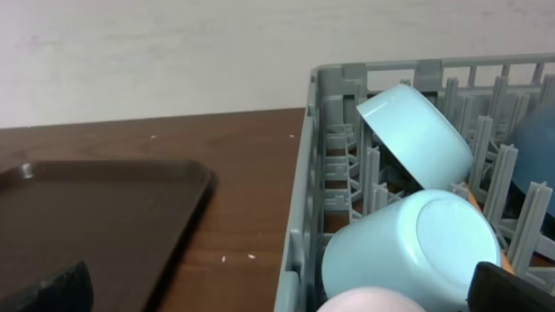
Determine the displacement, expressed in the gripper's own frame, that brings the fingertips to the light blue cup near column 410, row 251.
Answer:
Right 5.7 centimeters, down 3.7 centimeters and forward 6.4 centimeters
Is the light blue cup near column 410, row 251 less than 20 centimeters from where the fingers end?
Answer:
Yes
